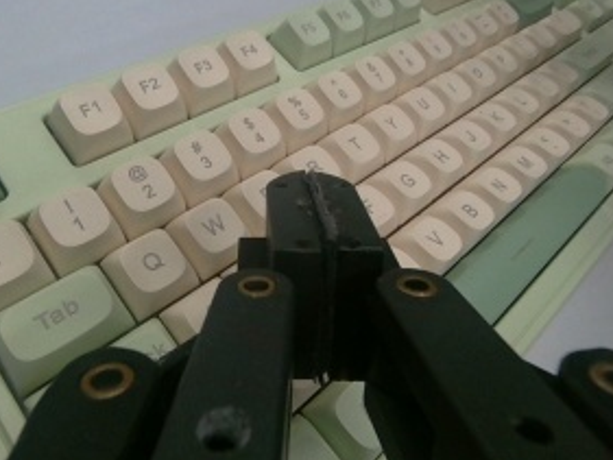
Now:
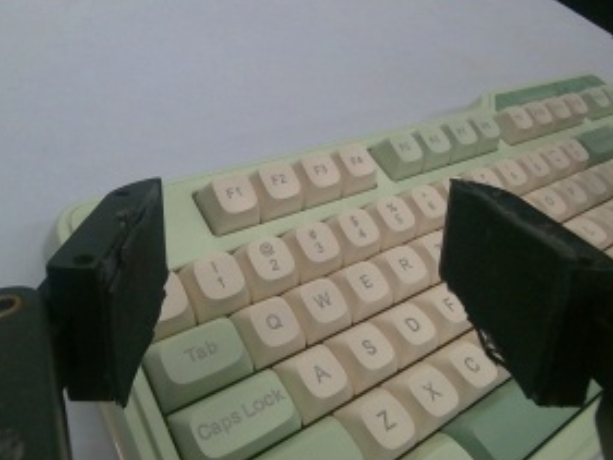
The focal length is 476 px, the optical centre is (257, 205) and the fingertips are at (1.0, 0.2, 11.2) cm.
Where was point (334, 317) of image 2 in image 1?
[229, 242]
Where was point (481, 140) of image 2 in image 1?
[398, 11]
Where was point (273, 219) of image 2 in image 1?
[152, 134]
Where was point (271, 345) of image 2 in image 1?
[150, 290]
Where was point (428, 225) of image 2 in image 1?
[341, 117]
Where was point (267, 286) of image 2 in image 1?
[143, 219]
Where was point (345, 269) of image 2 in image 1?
[243, 182]
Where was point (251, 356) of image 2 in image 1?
[128, 307]
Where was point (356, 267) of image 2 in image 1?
[255, 178]
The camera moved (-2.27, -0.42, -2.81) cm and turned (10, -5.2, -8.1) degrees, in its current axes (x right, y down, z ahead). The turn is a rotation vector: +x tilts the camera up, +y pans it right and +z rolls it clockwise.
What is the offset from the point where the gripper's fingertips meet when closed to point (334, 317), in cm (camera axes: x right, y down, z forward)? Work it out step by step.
Match in image 1: (229, 242)
Lens distortion: small
Corrected for the turn = (229, 242) rotated by (-10, 5.2, 8.1) degrees = (261, 326)
Shift in x = 261 − 334 = -73 px
Pixels from centre = 261 − 257 = 4 px
Depth = (focal length × move right − pixels from centre × move ahead) ÷ shift = (476 × (-2.27) − 4 × (-2.81)) ÷ (-73) = (-1080.52 − (-11.24)) ÷ (-73) = -1069.28 ÷ (-73) = 14.6 cm
Right of the camera = (x − centre x) × depth ÷ focal length = (334 − 257) × 14.6 ÷ 476 = 2.4 cm
Down from the camera = (y − centre y) × depth ÷ focal length = (317 − 205) × 14.6 ÷ 476 = 3.4 cm
From the fingertips = (right, down, depth) − fingertips = (2.4, 3.4, 14.6) − (1.0, 0.2, 11.2) = (1.4, 3.2, 3.4) cm
Between the fingers? no
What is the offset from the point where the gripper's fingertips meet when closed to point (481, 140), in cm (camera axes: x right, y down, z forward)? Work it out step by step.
Match in image 1: (398, 11)
Lens distortion: small
Corrected for the turn = (398, 11) rotated by (-10, 5.2, 8.1) degrees = (458, 121)
Shift in x = 458 − 481 = -23 px
Pixels from centre = 458 − 257 = 201 px
Depth = (focal length × move right − pixels from centre × move ahead) ÷ shift = (476 × (-2.27) − 201 × (-2.81)) ÷ (-23) = (-1080.52 − (-564.81)) ÷ (-23) = -515.71 ÷ (-23) = 22.4 cm
Right of the camera = (x − centre x) × depth ÷ focal length = (481 − 257) × 22.4 ÷ 476 = 10.5 cm
Down from the camera = (y − centre y) × depth ÷ focal length = (140 − 205) × 22.4 ÷ 476 = -3.1 cm
From the fingertips = (right, down, depth) − fingertips = (10.5, -3.1, 22.4) − (1.0, 0.2, 11.2) = (9.5, -3.3, 11.2) cm
Between the fingers? no
